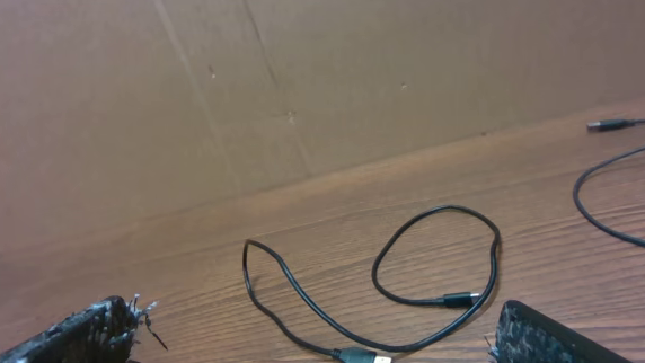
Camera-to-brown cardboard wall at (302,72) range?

About 585 millimeters from the camera.

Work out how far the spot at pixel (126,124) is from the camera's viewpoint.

Maybe 670 millimeters.

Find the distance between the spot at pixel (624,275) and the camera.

It's roughly 283 millimeters from the lens.

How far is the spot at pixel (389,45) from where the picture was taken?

The depth is 550 millimeters.

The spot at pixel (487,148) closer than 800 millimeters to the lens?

Yes.

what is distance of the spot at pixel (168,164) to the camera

The depth is 693 millimeters.

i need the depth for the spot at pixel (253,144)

Looks like 651 millimeters.

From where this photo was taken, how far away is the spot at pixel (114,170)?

It's roughly 718 millimeters from the lens.

